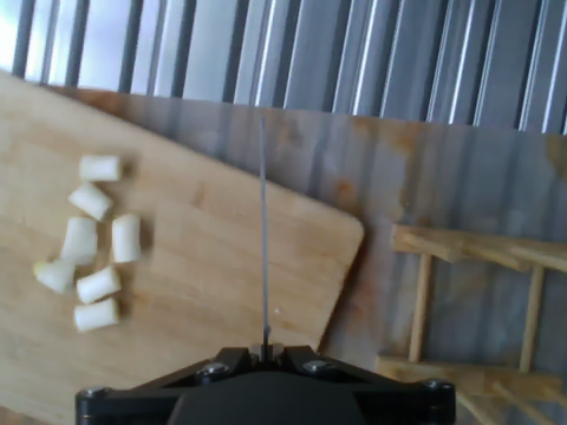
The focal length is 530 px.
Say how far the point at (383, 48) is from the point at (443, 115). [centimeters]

approx. 7.3 centimeters

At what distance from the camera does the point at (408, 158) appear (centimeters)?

approx. 43.7 centimeters

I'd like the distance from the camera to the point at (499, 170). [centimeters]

approx. 44.5 centimeters

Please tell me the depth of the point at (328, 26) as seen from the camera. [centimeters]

approx. 42.5 centimeters

